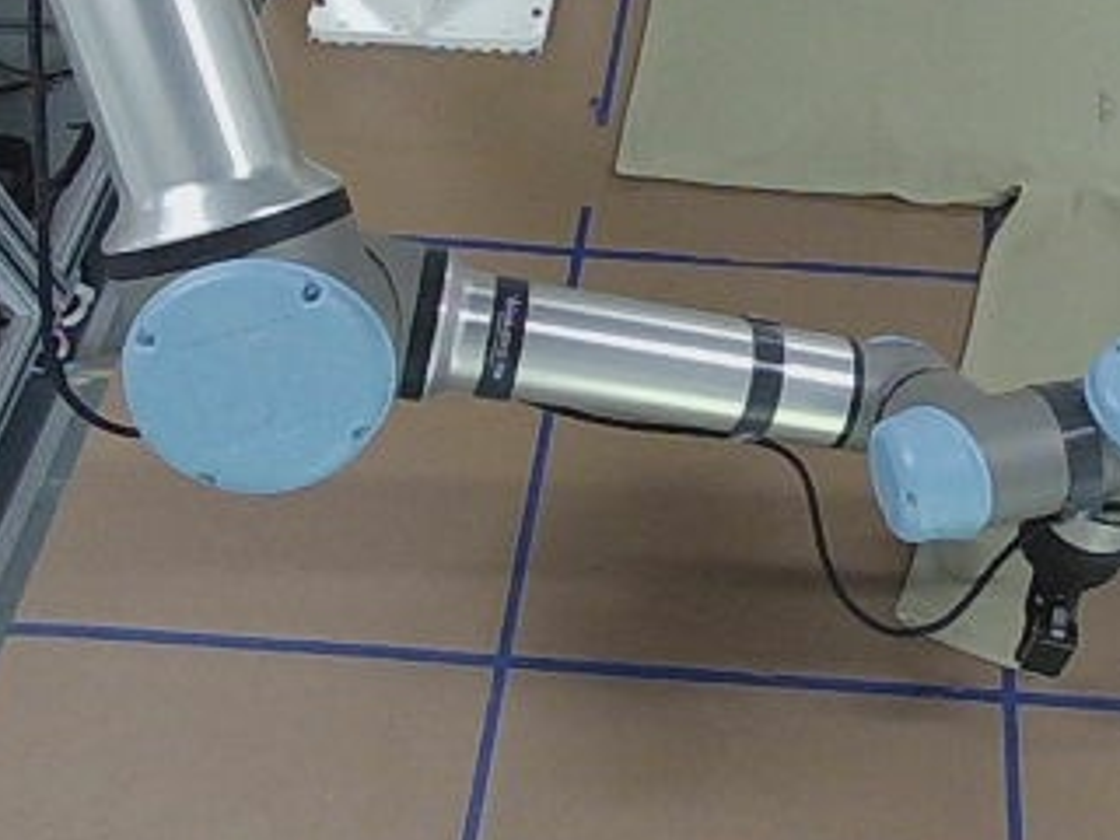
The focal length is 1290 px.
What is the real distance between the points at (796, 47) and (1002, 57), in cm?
22.4
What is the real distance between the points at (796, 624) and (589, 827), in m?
0.218
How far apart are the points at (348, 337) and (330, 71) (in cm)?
88.5
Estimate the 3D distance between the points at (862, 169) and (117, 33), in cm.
84.8
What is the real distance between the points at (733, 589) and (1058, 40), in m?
0.719
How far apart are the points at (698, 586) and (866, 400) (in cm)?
30.8
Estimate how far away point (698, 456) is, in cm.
112.5
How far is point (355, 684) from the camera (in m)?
1.007
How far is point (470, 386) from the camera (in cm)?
78.3
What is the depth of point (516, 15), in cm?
141.5
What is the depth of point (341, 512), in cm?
109.4
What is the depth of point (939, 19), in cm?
144.6
